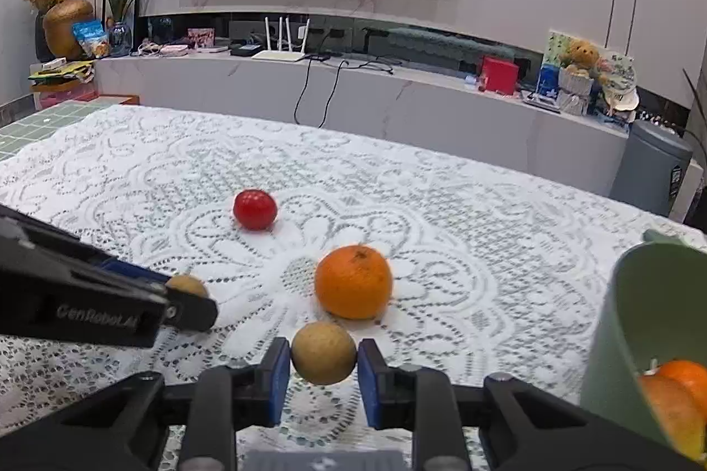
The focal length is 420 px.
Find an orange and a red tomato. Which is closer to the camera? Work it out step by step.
Orange: pixel (354, 278), depth ≈ 22.3 cm
Red tomato: pixel (252, 208), depth ≈ 29.7 cm
Comparison: 22.3 < 29.7
Closer: orange
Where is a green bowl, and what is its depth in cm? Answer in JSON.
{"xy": [675, 300], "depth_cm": 18.6}
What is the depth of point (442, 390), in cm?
8.6
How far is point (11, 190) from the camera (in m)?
0.346
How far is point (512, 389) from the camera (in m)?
0.085
